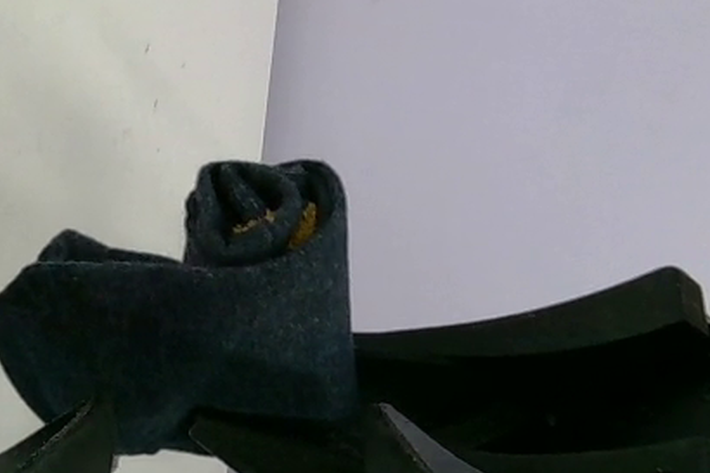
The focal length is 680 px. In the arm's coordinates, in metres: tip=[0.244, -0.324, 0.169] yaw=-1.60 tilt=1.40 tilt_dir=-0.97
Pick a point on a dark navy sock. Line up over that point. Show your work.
Dark navy sock: pixel (238, 328)
Where the gripper would land: (237, 414)
Offset right in the image ≈ -0.004 m
Offset up in the image ≈ 0.020 m
Image right, in the arm's axes = (cos(yaw), sin(yaw)) = (cos(-1.60), sin(-1.60)) = (-0.029, -1.000)
Image up, in the arm's axes = (-sin(yaw), cos(yaw)) = (1.000, -0.029)
Move = offset right · image right + offset up · image up = -0.004 · (-0.029, -1.000) + 0.020 · (1.000, -0.029) = (0.020, 0.003) m
Target = tip + move = (0.244, -0.324) + (0.020, 0.003) = (0.264, -0.321) m
Distance to move = √(0.020² + 0.003²) = 0.02022 m
Lined up before the move (within 0.02 m)? 0.02022 ≥ 0.02, so no
